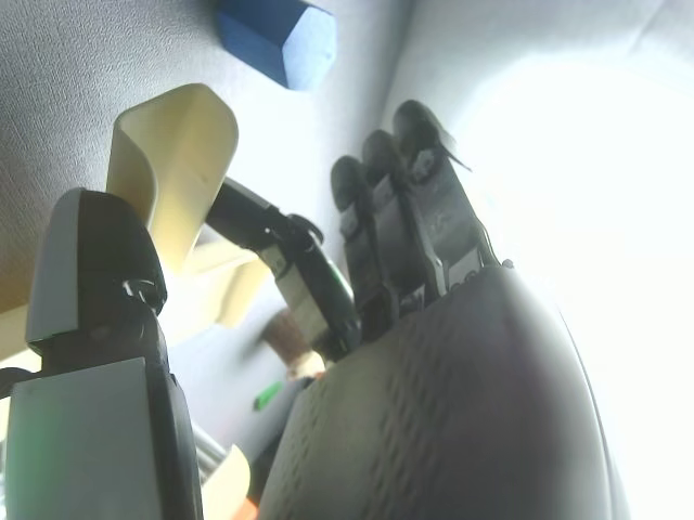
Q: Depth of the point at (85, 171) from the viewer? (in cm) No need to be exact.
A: roughly 13 centimetres
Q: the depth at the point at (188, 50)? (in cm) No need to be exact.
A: roughly 13 centimetres
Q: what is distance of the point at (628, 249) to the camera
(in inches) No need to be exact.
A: roughly 10 inches
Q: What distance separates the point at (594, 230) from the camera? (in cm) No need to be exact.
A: roughly 26 centimetres
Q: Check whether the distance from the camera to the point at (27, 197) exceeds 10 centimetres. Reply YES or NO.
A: YES
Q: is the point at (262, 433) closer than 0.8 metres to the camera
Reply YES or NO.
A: YES
